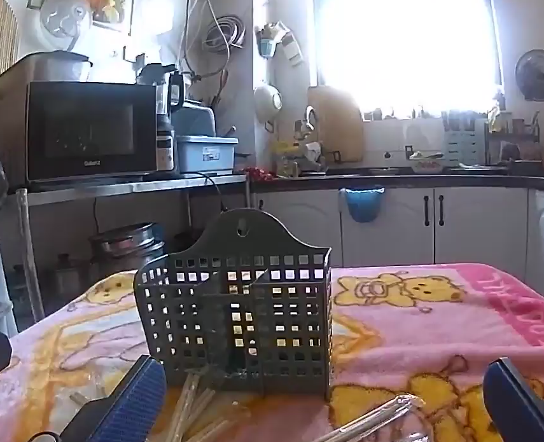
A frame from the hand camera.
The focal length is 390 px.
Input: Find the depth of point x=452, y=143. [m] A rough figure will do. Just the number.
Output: 1.94
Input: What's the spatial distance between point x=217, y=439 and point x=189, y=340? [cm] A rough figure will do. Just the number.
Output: 10
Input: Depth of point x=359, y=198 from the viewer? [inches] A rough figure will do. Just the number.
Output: 62
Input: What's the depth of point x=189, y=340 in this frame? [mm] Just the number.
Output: 337
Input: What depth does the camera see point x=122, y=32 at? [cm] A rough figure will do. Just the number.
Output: 153
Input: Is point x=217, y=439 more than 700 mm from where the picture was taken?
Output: No
